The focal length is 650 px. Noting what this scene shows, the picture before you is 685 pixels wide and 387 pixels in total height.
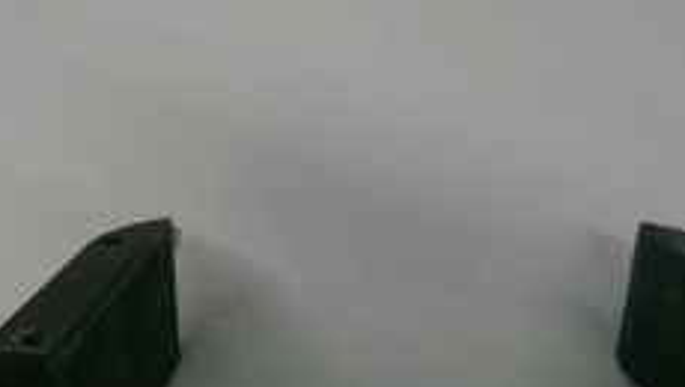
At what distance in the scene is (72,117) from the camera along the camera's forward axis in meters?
0.127

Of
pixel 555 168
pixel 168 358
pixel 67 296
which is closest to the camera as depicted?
pixel 67 296

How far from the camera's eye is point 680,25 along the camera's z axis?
14.2cm

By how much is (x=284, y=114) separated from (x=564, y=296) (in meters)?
0.062

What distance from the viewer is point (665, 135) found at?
0.412 ft

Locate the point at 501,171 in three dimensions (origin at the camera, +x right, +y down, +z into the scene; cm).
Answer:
(3.0, -0.4, 12.1)

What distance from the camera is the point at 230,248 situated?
0.368 ft

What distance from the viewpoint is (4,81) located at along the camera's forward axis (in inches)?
5.18

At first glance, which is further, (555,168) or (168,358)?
(555,168)

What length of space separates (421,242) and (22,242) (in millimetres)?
70

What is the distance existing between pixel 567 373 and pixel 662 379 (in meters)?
0.022

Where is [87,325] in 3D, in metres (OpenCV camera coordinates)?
(-0.025, 0.013, 0.064)

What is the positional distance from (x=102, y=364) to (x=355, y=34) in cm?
9.4

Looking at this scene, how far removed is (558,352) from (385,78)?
2.47 inches

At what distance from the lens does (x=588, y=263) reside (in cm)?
11.1

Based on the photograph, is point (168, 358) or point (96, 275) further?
point (168, 358)

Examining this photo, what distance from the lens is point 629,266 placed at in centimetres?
11.1

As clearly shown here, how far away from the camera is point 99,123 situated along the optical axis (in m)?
0.126

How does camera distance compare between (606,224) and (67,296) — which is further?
(606,224)

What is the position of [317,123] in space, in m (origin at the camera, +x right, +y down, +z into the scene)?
(-0.005, -0.014, 0.127)

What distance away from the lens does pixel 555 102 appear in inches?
5.12

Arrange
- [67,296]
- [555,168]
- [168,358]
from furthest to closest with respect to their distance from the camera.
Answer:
[555,168] → [168,358] → [67,296]
